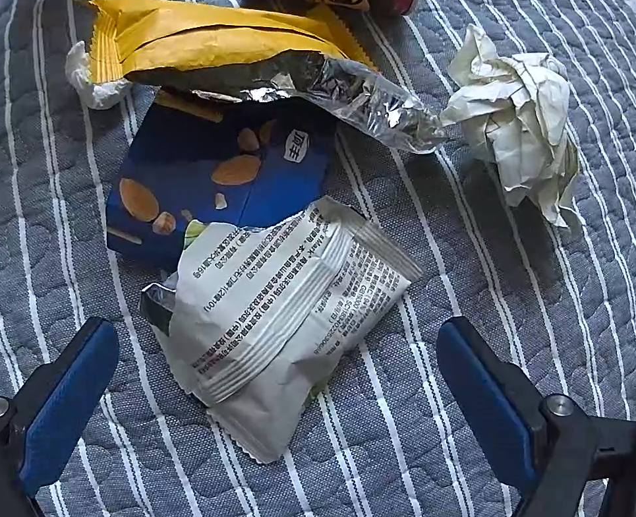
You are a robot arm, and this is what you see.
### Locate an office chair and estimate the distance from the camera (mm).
Not in view.

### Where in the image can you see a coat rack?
Not in view.

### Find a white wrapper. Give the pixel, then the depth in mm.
[285, 310], 128 mm

